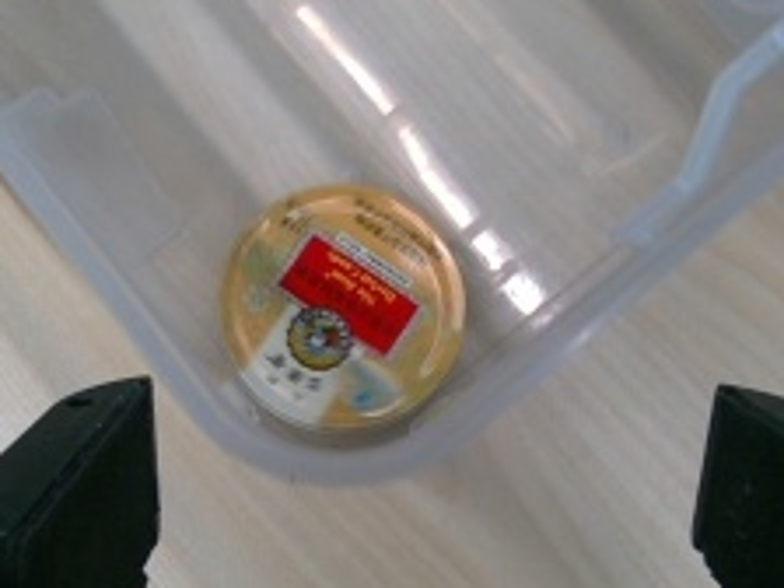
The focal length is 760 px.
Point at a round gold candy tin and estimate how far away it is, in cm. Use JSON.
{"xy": [344, 299], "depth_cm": 21.5}
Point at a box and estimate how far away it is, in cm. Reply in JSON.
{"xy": [579, 92], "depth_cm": 25.3}
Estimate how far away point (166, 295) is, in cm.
24.0
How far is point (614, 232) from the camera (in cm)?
24.8
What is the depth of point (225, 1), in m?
0.252
